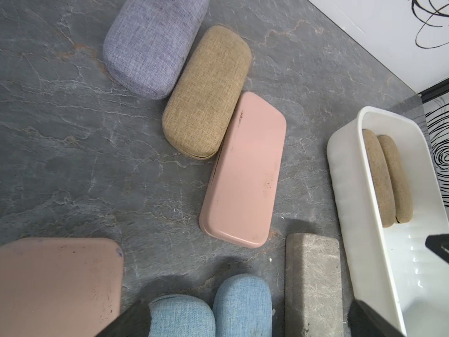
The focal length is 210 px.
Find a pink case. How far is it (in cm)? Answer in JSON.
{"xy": [237, 212], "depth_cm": 20.4}
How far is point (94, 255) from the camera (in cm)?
14.1
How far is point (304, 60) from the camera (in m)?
0.369
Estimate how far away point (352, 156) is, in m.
0.288
